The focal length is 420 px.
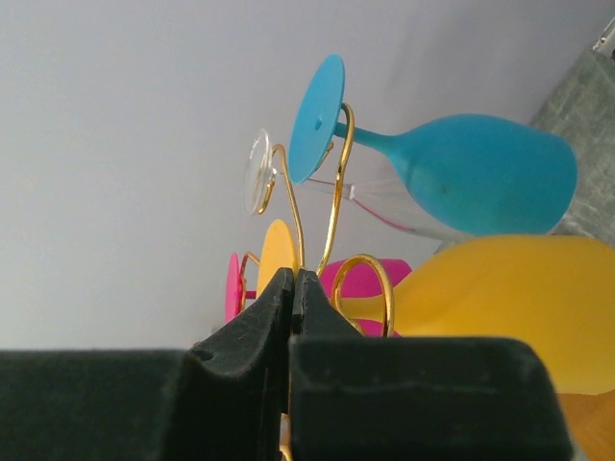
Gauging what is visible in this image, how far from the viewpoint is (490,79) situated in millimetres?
464

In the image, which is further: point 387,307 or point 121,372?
point 387,307

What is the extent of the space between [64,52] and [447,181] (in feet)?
1.159

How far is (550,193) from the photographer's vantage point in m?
0.275

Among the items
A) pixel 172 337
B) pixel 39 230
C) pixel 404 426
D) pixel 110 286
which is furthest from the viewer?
pixel 172 337

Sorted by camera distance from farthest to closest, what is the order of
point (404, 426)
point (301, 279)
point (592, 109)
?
point (592, 109) > point (301, 279) > point (404, 426)

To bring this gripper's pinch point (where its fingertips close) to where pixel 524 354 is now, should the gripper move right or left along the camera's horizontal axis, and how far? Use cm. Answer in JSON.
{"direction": "right", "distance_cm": 2.1}

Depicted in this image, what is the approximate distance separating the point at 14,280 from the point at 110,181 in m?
0.205

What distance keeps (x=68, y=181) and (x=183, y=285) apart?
0.677 feet

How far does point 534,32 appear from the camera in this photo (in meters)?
0.436

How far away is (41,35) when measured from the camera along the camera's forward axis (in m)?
0.366

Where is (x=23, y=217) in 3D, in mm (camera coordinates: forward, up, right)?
(479, 15, -325)

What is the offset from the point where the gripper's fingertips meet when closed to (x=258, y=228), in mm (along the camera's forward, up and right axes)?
(399, 21, -60)

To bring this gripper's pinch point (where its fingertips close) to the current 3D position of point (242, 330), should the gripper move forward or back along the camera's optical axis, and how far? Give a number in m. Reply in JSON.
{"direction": "back", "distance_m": 0.057}

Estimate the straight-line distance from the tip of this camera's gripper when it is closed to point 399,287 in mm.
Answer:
66

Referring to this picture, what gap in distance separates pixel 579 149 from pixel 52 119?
549mm

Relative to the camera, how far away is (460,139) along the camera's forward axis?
275 mm

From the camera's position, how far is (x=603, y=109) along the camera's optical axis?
423mm

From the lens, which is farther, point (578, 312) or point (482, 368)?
point (578, 312)

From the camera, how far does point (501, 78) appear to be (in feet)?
1.525

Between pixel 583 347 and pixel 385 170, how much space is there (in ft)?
1.215

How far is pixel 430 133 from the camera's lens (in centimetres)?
28.2

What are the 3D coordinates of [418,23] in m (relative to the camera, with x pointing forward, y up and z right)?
(0.411, 0.207, 0.111)

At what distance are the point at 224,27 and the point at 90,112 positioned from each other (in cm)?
16.0

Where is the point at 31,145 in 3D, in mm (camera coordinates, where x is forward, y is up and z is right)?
(427, 87, -283)

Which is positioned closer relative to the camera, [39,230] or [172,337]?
[39,230]

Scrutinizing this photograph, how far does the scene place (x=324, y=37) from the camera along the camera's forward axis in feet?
1.330
